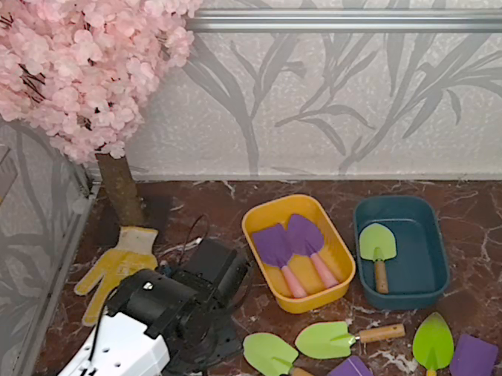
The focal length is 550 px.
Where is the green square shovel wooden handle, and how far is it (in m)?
(376, 243), 1.108 m
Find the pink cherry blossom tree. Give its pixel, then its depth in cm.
(66, 7), 67.2 cm
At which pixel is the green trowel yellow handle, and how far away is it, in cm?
(432, 343), 96.9 cm
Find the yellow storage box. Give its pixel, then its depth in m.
(305, 262), 1.081 m
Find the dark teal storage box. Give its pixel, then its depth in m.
(418, 277), 1.046 m
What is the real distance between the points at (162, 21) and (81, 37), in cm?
12.3
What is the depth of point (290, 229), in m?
1.121
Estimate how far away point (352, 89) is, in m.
1.101
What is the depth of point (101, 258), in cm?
109.8
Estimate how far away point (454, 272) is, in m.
1.074
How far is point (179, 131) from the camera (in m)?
1.174
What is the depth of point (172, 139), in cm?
119.3
